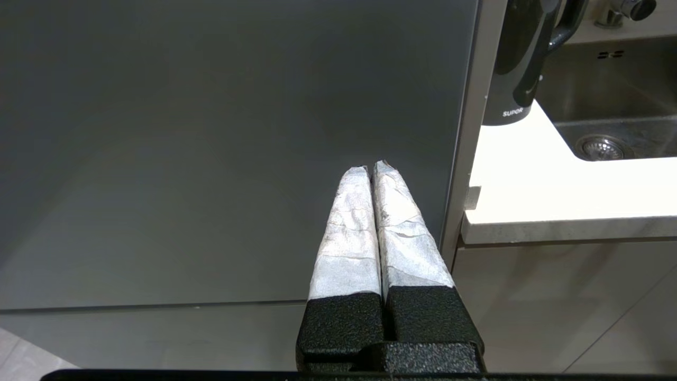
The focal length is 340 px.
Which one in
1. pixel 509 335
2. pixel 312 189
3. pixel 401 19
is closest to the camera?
pixel 401 19

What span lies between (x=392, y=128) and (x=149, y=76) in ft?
0.503

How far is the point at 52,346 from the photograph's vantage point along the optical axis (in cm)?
52.1

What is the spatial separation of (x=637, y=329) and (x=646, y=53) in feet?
1.894

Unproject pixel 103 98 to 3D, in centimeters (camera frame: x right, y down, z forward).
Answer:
(-14.9, -6.2, 21.4)

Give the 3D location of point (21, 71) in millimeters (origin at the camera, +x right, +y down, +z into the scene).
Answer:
(-189, -75, 202)

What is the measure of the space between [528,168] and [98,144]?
0.479 m

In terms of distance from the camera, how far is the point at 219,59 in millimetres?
196

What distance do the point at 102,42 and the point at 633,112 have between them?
41.89 inches

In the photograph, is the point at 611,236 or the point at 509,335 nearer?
the point at 611,236

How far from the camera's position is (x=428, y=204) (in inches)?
11.21

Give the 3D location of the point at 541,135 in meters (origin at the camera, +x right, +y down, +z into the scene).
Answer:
(0.300, -0.091, 0.505)

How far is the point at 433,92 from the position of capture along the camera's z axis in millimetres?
210

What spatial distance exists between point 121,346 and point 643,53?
1144 mm

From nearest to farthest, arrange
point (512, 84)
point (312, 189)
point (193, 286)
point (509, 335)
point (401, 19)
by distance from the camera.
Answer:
point (401, 19), point (312, 189), point (193, 286), point (512, 84), point (509, 335)

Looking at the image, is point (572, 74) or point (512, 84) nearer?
point (512, 84)

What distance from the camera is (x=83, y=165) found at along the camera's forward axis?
25.4 centimetres

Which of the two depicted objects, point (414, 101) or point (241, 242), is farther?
point (241, 242)

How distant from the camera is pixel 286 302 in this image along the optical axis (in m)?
0.403

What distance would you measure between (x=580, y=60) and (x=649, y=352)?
635 millimetres

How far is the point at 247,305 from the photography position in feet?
1.344

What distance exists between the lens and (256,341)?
49.1 cm

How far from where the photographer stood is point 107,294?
0.397 meters
